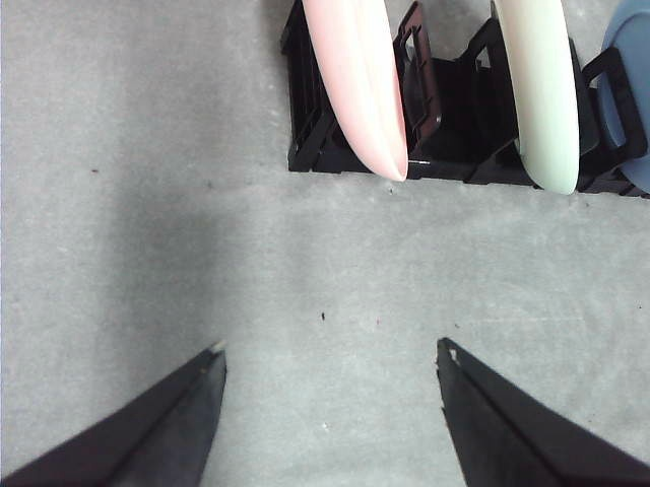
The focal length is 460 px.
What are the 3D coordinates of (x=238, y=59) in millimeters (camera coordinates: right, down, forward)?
(-75, -147, 369)

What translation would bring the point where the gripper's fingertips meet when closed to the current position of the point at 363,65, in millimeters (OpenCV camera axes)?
(15, -122, 115)

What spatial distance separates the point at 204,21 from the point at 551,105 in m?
0.267

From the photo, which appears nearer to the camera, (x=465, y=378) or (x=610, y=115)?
(x=465, y=378)

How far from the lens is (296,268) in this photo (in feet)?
1.095

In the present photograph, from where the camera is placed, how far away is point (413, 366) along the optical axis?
1.122 feet

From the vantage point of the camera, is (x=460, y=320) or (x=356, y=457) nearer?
(x=356, y=457)

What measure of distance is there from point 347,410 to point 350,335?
5.1cm

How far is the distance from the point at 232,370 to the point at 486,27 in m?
0.331

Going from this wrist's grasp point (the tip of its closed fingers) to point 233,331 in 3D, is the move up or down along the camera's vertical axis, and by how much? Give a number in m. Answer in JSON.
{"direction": "down", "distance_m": 0.028}

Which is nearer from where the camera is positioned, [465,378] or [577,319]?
[465,378]

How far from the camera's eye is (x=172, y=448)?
9.0 cm

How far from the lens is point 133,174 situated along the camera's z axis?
31.4cm

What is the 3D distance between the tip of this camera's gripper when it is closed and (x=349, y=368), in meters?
0.211

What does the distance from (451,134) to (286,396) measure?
256mm

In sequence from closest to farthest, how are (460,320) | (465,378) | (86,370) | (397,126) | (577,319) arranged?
(465,378), (86,370), (397,126), (460,320), (577,319)

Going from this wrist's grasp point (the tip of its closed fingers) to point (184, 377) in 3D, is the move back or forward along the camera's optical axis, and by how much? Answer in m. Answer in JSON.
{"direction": "back", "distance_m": 0.023}

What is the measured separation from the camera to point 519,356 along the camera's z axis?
14.74 inches

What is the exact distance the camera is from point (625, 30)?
0.395 m

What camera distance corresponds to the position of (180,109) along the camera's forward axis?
13.36 inches

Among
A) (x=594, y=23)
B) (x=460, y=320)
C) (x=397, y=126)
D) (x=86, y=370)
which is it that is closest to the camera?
(x=86, y=370)

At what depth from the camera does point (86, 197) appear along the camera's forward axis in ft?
0.982

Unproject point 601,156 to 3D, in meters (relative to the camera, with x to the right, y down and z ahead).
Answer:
(0.252, -0.082, 0.434)

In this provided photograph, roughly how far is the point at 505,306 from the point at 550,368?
0.062 meters

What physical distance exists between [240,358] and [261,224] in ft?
0.313

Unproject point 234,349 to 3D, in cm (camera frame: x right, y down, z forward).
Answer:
(-6.5, 6.9, 30.3)

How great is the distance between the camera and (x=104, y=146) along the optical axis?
31.2 centimetres
